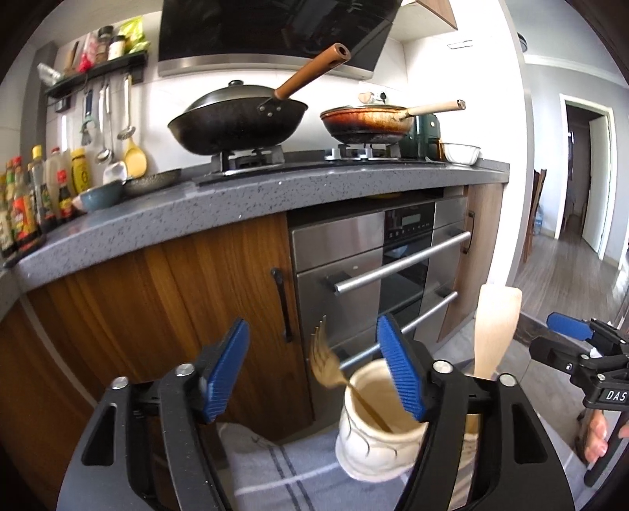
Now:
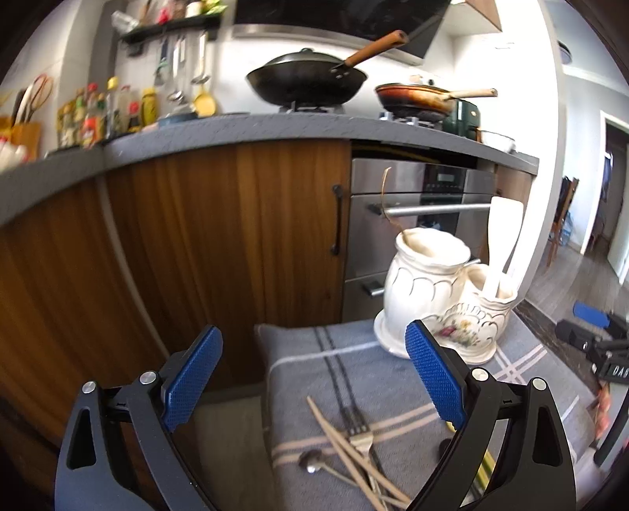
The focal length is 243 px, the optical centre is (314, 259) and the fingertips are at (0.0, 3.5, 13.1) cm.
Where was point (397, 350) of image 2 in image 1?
[361, 476]
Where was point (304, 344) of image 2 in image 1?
[263, 471]
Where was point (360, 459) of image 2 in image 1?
out of view
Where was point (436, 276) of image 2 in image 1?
[395, 444]
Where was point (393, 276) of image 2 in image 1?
[345, 432]
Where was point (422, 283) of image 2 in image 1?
[379, 451]
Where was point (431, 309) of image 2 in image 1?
[394, 463]
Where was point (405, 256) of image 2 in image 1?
[353, 425]
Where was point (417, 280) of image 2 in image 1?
[372, 448]
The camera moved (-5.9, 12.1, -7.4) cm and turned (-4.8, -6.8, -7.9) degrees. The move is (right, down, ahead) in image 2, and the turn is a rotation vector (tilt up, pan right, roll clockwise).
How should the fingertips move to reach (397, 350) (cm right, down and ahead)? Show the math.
Match in image 1: (361, 476)
Lens distortion: too large to triangulate
Depth by eye ≈ 27.3 cm
Right of the camera ≈ 10.3 cm
Down from the camera ≈ 11.3 cm
Offset = (right, down, depth) - fingertips = (10.3, 11.3, 27.3) - (0.0, 3.5, 13.1) = (10.3, 7.8, 14.2) cm
Between the fingers? no
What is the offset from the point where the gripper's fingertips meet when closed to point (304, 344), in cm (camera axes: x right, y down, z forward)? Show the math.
Match in image 1: (263, 471)
Lens distortion: too large to triangulate
Depth by eye ≈ 31.3 cm
Right of the camera ≈ -1.4 cm
Down from the camera ≈ 11.4 cm
Offset = (right, down, depth) - fingertips = (-1.4, 11.4, 31.3) - (0.0, 3.5, 13.1) = (-1.4, 7.9, 18.2) cm
Between the fingers? no
